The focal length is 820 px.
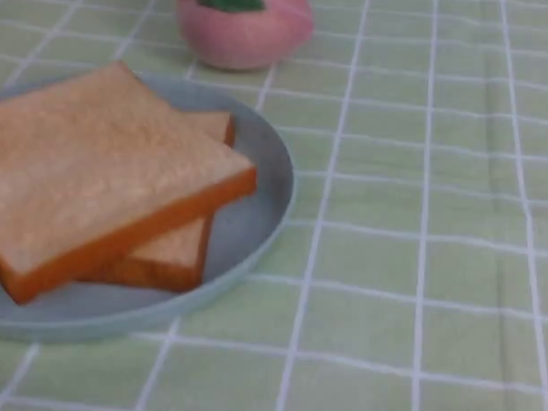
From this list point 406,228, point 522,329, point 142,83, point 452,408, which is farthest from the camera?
point 142,83

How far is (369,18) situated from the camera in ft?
1.79

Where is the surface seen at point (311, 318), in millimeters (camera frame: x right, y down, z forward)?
(15, 45, 327)

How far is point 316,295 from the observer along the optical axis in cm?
33.8

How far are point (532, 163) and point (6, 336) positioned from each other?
26.4 centimetres

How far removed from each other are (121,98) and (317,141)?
0.10m

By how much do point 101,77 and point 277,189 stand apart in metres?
0.11

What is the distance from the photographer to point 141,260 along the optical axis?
0.33 meters

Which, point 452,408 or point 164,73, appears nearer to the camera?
point 452,408

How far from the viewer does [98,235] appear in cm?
31.6

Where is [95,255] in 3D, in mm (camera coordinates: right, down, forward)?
(-69, 19, 319)

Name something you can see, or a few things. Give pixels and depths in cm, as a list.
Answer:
- plate (254, 215): 36.8 cm

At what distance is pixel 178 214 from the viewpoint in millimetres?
338

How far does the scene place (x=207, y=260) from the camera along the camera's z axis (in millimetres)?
351

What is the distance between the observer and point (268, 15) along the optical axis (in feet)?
1.46

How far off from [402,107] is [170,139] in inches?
5.96

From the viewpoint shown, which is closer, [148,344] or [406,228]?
[148,344]

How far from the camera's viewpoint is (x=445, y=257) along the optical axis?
358 mm
